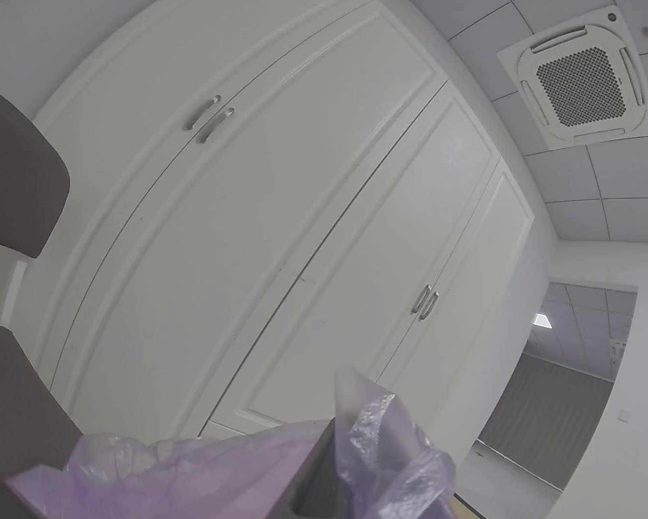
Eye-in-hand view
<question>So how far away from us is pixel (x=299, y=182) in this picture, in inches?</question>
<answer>About 25.1 inches.</answer>
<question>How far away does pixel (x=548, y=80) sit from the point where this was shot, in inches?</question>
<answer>It's roughly 45.4 inches from the lens.</answer>
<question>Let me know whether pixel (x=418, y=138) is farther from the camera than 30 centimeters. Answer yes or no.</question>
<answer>yes</answer>
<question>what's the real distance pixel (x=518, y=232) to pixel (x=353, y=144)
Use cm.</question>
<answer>Looks like 88.0 centimeters.</answer>
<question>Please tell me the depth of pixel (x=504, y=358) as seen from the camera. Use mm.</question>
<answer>The camera is 1916 millimeters from pixel (x=504, y=358).</answer>
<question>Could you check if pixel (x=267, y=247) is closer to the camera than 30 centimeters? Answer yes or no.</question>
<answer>no</answer>
